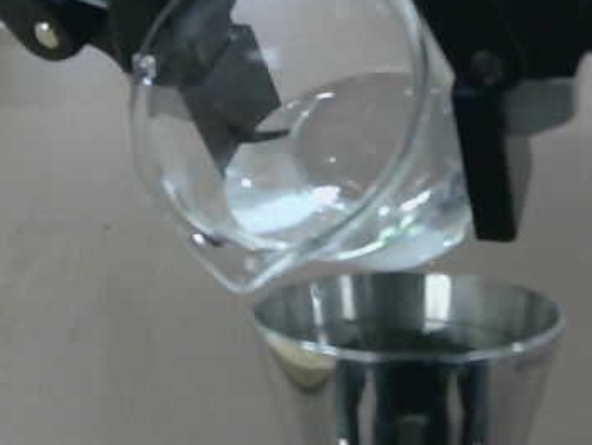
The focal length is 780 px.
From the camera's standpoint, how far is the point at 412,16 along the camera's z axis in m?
0.14

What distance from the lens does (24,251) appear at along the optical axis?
464 mm

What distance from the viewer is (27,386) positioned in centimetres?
36.5

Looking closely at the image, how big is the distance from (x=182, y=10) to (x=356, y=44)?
3.5 cm

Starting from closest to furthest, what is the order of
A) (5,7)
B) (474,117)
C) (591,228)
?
(474,117) → (5,7) → (591,228)

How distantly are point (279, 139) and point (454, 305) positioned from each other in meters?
0.06

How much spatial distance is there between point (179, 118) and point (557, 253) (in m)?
0.28

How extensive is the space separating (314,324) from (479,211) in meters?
0.04

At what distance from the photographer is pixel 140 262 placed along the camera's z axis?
440 mm

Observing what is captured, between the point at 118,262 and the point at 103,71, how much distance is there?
0.32 m

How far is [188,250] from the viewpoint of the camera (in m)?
0.44

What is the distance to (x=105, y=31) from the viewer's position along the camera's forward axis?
15.5cm

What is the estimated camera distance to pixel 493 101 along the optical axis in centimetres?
12.8

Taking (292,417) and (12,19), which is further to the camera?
(12,19)

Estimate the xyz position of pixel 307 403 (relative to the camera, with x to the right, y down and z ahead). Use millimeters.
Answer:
(2, 25, 109)

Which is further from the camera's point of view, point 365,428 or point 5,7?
point 5,7

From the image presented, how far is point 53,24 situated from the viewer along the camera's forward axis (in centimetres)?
14.9

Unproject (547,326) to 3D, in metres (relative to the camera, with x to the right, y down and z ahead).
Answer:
(0.043, 0.018, 0.134)

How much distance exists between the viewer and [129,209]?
49.2cm

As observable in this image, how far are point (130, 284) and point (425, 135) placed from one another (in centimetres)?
29.1

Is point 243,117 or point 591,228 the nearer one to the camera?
point 243,117

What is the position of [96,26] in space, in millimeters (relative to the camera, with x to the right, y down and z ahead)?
(-39, -39, 156)

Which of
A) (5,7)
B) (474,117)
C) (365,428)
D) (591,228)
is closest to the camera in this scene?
(365,428)
